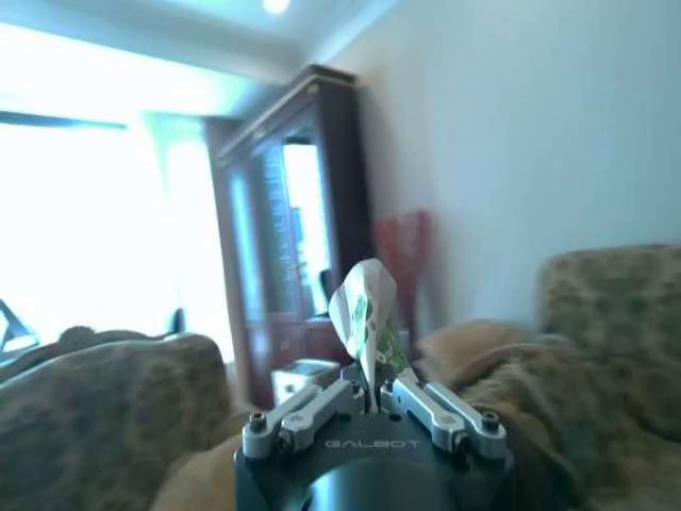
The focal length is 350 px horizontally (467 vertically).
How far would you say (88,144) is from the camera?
3.065m

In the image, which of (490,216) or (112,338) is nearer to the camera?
(112,338)

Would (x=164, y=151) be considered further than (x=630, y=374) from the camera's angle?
Yes

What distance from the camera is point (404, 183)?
2388 mm

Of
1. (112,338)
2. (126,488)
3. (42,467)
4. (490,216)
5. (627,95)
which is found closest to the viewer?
(42,467)

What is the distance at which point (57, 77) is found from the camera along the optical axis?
8.028ft

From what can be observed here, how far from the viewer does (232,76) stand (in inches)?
108.35

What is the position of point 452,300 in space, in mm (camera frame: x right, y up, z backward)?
(682, -191, -2185)

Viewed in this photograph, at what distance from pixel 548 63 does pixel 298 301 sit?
1.945m

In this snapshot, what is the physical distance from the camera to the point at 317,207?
2.475 metres

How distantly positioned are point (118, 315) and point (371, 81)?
105.71 inches

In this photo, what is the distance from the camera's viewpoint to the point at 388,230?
2.249m

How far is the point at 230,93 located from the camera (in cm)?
301.2

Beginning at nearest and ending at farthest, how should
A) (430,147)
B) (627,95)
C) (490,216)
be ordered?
1. (627,95)
2. (490,216)
3. (430,147)

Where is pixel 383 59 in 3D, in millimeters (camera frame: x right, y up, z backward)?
(274, 1065, -2437)

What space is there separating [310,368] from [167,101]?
7.208 ft

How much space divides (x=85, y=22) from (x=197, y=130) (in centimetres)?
139.2

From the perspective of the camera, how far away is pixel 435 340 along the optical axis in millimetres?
1804

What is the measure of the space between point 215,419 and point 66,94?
2.543 metres

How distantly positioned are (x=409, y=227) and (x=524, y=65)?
930 millimetres

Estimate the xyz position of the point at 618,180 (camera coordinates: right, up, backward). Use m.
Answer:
(1.228, 0.268, -1.542)

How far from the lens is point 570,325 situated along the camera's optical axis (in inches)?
56.24

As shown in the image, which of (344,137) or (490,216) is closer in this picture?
(490,216)
